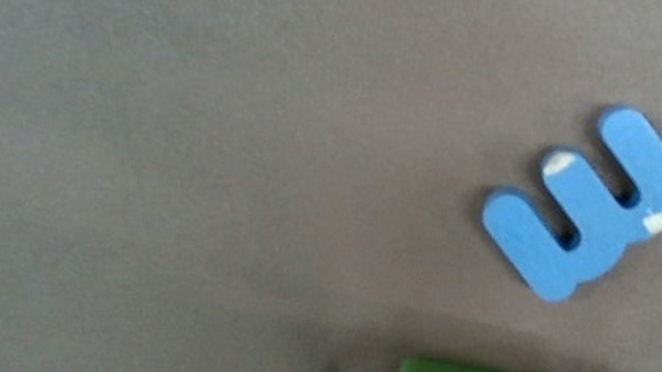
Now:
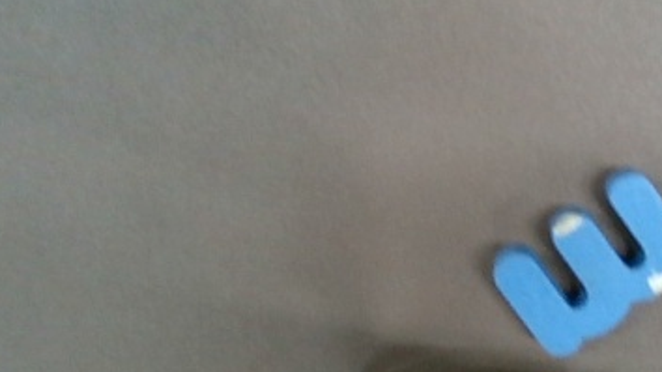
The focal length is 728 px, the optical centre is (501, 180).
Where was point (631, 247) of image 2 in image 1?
[626, 187]
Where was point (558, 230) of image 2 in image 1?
[549, 170]
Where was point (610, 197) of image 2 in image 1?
[603, 134]
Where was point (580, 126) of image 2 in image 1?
[571, 62]
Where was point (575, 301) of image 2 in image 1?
[568, 244]
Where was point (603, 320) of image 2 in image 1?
[597, 263]
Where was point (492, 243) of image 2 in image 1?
[482, 187]
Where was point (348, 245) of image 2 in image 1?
[333, 192]
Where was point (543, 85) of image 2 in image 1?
[531, 19]
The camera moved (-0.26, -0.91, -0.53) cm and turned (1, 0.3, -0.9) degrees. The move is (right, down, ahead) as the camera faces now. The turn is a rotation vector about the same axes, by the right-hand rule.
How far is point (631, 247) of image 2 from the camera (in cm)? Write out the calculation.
Same point in image 1: (626, 187)
Lens distortion: small
Without the rotation = (626, 187) rotated by (-1, -0.3, 0.9) degrees = (622, 202)
Disparity in y = 202 - 247 = -45 px
Pixels from centre = 202 - 180 = 22 px
Depth = (focal length * move down - pixels from centre * move ahead) / disparity = (728 * (-0.91) - 22 * (-0.53)) / (-45) = (-662.48 - (-11.66)) / (-45) = -650.82 / (-45) = 14.5 cm
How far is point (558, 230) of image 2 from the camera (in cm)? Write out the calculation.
Same point in image 1: (549, 170)
Lens distortion: small
Without the rotation = (549, 170) rotated by (-1, -0.3, 0.9) degrees = (545, 183)
Disparity in y = 183 - 230 = -47 px
Pixels from centre = 183 - 180 = 3 px
Depth = (focal length * move down - pixels from centre * move ahead) / disparity = (728 * (-0.91) - 3 * (-0.53)) / (-47) = (-662.48 - (-1.59)) / (-47) = -660.89 / (-47) = 14.1 cm
